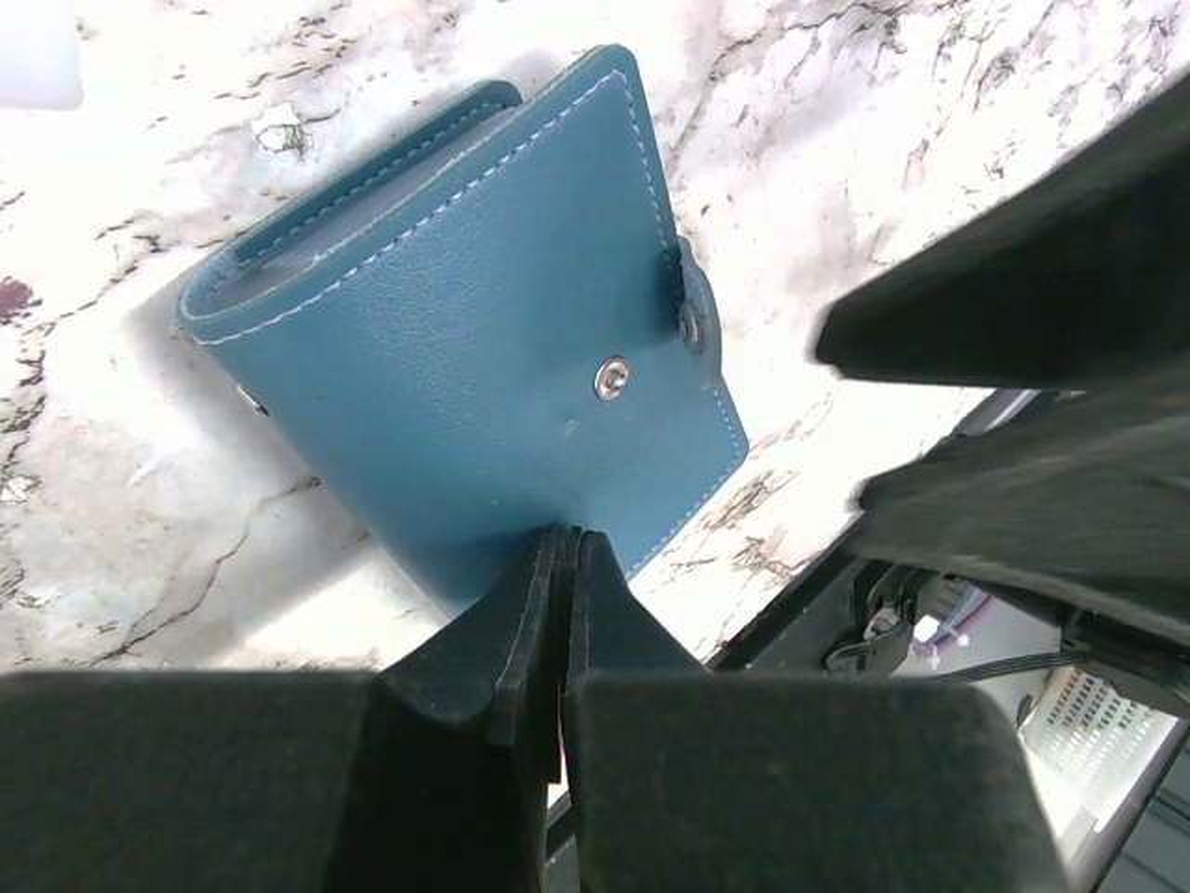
Q: How far away does the card holder at column 473, row 326 sit from the point where this was shot? I need it in centimetres. Answer in JSON.
A: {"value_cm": 11.5}
Q: What would you say the width of the card holder at column 473, row 326 is? I need it in centimetres. Answer in JSON.
A: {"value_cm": 7.7}
